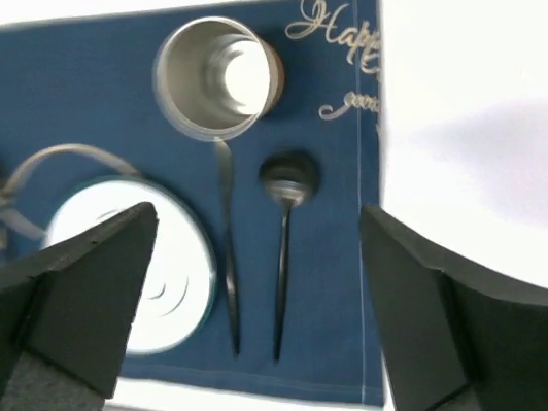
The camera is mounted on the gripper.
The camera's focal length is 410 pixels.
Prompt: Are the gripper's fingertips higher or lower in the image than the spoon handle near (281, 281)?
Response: The gripper's fingertips are higher in the image.

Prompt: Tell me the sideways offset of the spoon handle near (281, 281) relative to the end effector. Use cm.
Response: Best guess: 1.5 cm to the right.

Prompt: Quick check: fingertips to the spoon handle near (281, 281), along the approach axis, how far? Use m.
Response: Close to 0.074 m.

